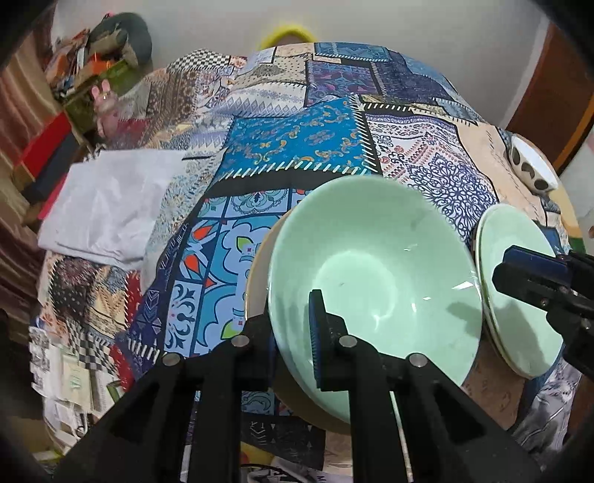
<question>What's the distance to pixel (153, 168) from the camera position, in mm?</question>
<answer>Pixel (153, 168) sits about 388mm away.</answer>
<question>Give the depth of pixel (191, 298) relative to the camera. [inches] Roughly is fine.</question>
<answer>Its depth is about 7in.</answer>
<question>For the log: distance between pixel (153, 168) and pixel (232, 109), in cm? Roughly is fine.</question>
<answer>About 20cm, straight-line.</answer>
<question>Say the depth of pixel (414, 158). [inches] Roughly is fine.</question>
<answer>Roughly 10in from the viewpoint.</answer>
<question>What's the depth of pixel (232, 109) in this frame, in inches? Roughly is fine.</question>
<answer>About 16in from the camera.</answer>
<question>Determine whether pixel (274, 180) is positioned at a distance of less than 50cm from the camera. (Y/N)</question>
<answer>Y</answer>
